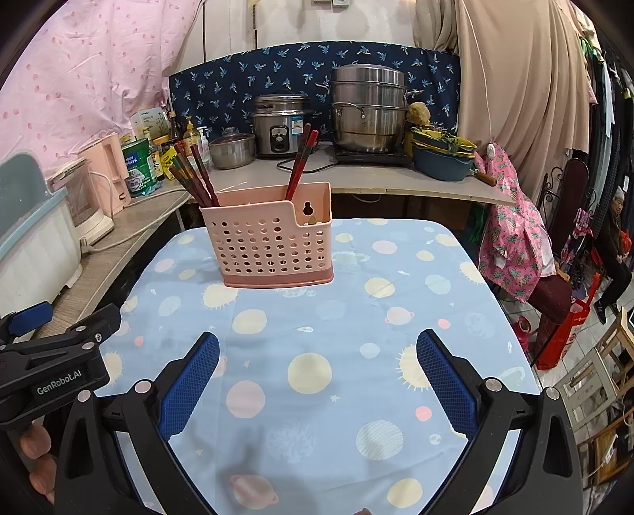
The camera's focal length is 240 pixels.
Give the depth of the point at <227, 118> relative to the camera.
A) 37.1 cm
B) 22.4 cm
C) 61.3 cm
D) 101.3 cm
D) 101.3 cm
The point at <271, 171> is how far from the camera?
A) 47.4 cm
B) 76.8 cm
B) 76.8 cm
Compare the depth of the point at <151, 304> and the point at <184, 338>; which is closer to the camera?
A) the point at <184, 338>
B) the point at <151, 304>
A) the point at <184, 338>
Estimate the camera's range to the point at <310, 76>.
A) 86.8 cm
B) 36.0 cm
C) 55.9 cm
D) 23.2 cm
A) 86.8 cm
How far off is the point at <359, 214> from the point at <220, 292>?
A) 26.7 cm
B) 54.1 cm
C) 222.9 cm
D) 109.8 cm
B) 54.1 cm
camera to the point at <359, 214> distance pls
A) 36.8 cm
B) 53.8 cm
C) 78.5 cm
C) 78.5 cm
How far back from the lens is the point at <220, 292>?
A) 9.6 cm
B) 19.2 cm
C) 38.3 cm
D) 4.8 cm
C) 38.3 cm
